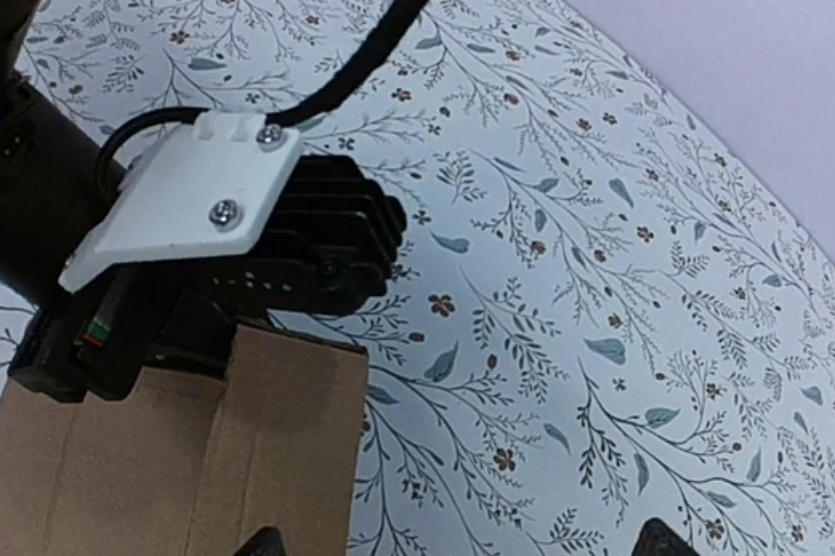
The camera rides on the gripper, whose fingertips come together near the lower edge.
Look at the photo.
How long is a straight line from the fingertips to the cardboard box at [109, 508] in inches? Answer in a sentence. The gap between the jaw tips and the cardboard box is about 7.6 inches.
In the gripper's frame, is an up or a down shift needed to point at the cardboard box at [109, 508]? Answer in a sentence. In the gripper's frame, the vertical direction toward the cardboard box at [109, 508] is down.
